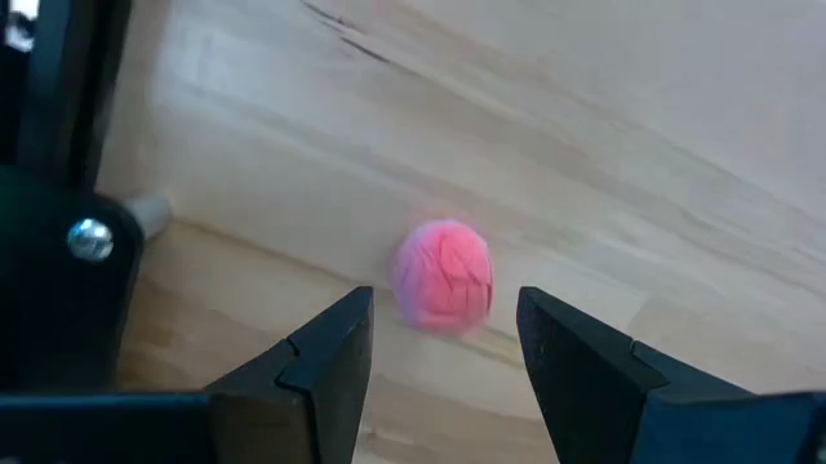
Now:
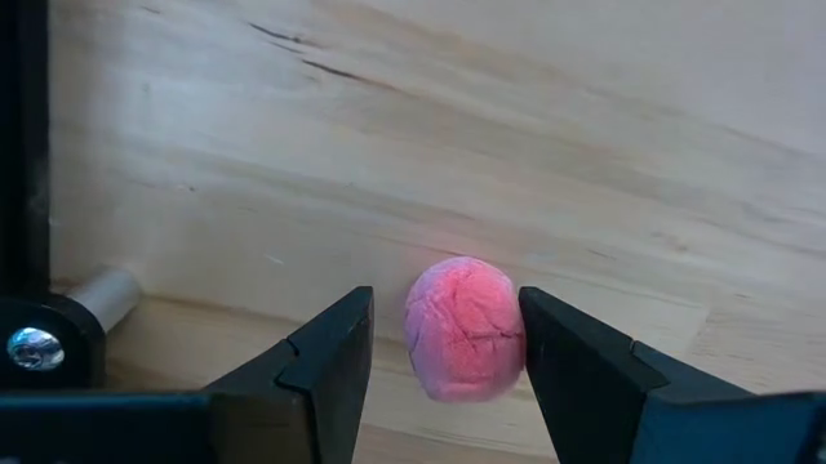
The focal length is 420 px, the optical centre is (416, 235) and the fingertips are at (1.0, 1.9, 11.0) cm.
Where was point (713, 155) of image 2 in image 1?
[661, 165]
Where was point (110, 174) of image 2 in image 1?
[162, 110]
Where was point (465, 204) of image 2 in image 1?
[457, 176]
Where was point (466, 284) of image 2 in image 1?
[451, 240]
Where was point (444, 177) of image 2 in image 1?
[443, 151]
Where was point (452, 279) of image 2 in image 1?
[440, 234]
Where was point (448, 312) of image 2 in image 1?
[434, 258]
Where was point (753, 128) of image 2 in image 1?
[694, 147]
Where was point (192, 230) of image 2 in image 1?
[225, 168]
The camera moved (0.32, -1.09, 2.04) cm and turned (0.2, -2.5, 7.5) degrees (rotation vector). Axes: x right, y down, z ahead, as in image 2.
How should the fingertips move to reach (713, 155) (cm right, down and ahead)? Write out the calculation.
In image 1: (661, 165)
Lens distortion: small
Without the rotation = (661, 165) rotated by (-0.2, 2.5, -7.5) degrees = (674, 131)
Shift in x = 674 - 713 = -39 px
Pixels from centre = 674 - 416 = 258 px
Depth = (focal length · move right - pixels from centre · move ahead) / shift = (420 · 0.32 - 258 · 2.04) / (-39) = (134.4 - 526.32) / (-39) = -391.92 / (-39) = 10.0 cm
Right of the camera ≈ 7.2 cm
Down from the camera ≈ -2.0 cm
From the fingertips = (right, down, depth) - fingertips = (7.2, -2.0, 10.0) - (1.0, 1.9, 11.0) = (6.2, -3.9, -1.0) cm
Between the fingers? no
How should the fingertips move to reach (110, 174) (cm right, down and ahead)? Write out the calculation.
In image 1: (162, 110)
Lens distortion: small
Without the rotation = (162, 110) rotated by (-0.2, 2.5, -7.5) degrees = (173, 147)
Shift in x = 173 - 110 = 63 px
Pixels from centre = 173 - 416 = -243 px
Depth = (focal length · move right - pixels from centre · move ahead) / shift = (420 · 0.32 - (-243) · 2.04) / 63 = (134.4 - (-495.72)) / 63 = 630.12 / 63 = 10.0 cm
Right of the camera = (x - centre x) · depth / focal length = (110 - 416) · 10.0 / 420 = -7.3 cm
Down from the camera = (y - centre y) · depth / focal length = (174 - 235) · 10.0 / 420 = -1.5 cm
From the fingertips = (right, down, depth) - fingertips = (-7.3, -1.5, 10.0) - (1.0, 1.9, 11.0) = (-8.3, -3.4, -1.0) cm
Between the fingers? no
